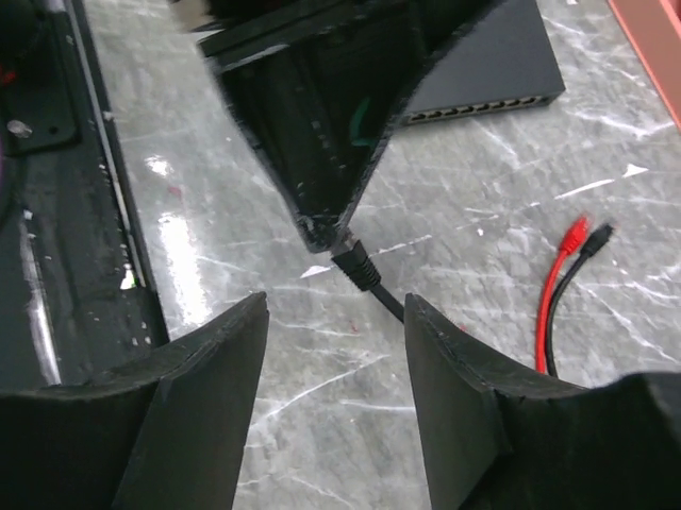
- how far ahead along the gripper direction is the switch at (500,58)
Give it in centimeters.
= 26.9
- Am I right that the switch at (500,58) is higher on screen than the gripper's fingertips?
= yes
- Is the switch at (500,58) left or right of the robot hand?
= right
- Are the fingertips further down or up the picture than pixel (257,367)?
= up
